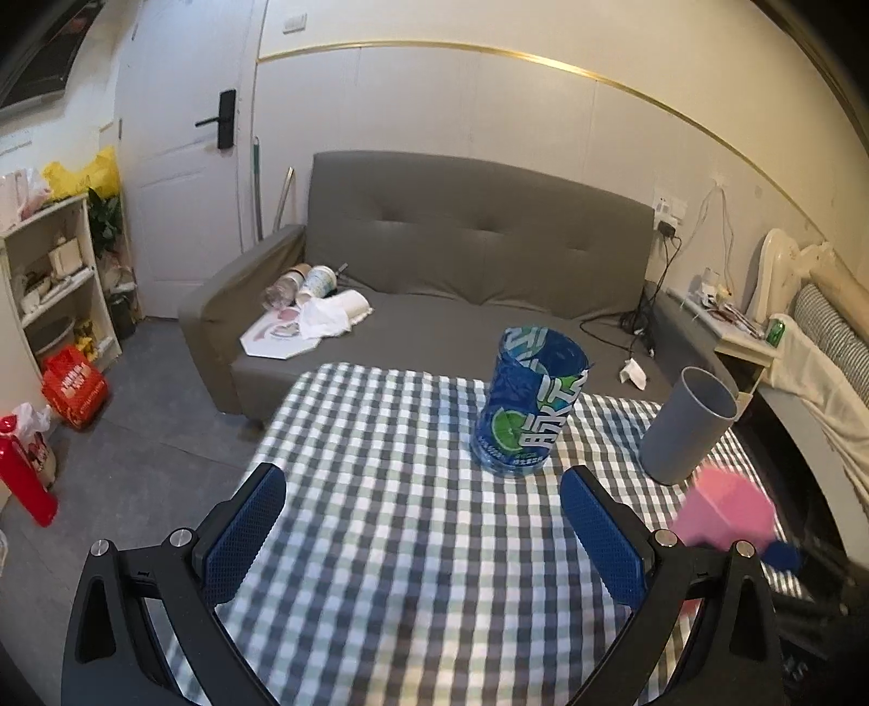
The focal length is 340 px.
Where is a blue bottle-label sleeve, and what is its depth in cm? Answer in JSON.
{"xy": [529, 402], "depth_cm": 21.0}
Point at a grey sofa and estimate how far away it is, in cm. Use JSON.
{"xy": [461, 261], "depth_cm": 98.1}
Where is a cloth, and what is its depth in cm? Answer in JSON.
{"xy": [381, 435], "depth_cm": 28.9}
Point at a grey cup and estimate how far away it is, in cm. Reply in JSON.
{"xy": [686, 424], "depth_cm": 21.5}
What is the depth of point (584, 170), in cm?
87.6
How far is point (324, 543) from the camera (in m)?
0.20
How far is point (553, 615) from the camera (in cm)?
16.5
